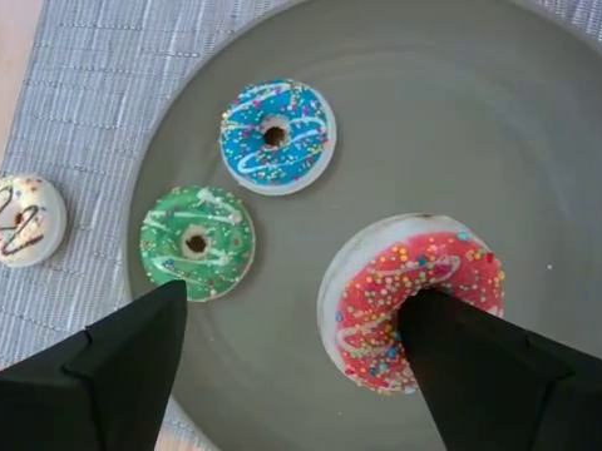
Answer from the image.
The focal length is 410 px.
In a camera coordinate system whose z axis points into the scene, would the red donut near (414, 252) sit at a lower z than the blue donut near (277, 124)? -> Yes
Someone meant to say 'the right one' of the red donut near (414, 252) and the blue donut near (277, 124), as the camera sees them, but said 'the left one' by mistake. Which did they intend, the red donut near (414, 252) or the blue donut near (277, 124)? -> The red donut
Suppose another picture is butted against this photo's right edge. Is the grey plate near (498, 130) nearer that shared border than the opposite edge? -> Yes
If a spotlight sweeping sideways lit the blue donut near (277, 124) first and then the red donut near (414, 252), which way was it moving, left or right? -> Right
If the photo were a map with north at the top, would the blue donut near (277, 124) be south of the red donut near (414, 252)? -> No
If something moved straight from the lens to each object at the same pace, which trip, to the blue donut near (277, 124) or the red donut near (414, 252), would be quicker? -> The red donut
